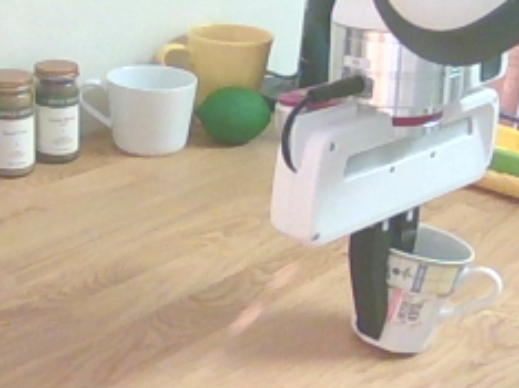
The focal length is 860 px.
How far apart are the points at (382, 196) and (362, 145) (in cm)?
4.3
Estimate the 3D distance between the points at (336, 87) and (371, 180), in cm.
6.7
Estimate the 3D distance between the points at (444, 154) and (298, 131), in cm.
13.9
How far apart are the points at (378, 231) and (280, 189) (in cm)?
9.1
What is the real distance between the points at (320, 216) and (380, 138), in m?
0.068
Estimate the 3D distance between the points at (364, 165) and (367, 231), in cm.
6.5
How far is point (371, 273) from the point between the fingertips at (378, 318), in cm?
4.7
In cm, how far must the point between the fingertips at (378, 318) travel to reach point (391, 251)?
6.0
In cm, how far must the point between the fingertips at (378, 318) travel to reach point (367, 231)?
8.0
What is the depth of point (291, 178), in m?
0.523
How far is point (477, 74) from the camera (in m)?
0.557
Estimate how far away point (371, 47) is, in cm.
52.1
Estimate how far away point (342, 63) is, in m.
0.541
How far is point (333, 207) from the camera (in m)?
0.530
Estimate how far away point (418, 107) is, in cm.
54.1
